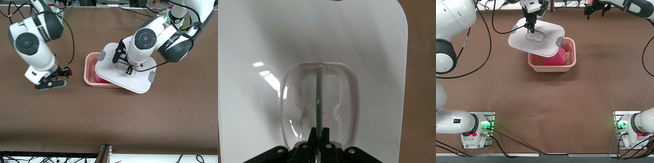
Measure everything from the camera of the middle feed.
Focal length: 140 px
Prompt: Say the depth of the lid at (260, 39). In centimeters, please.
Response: approximately 17.8 cm

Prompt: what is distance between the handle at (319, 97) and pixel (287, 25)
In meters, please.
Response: approximately 0.100 m

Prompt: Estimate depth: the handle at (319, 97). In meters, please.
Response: approximately 0.168 m

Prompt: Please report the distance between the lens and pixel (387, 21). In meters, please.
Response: approximately 0.192 m

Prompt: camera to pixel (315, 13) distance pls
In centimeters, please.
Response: approximately 18.1 cm

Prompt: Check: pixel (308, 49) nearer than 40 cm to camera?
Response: yes

